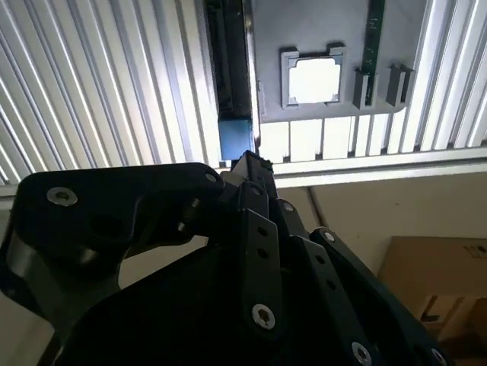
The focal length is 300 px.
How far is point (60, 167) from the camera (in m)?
0.374
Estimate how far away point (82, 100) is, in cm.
32.8
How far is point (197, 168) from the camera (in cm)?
10.6
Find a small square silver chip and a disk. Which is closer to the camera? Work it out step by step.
Small square silver chip: at (313, 80), depth ≈ 29.8 cm
Disk: at (234, 137), depth ≈ 18.3 cm
Depths: 18.3 < 29.8
Answer: disk
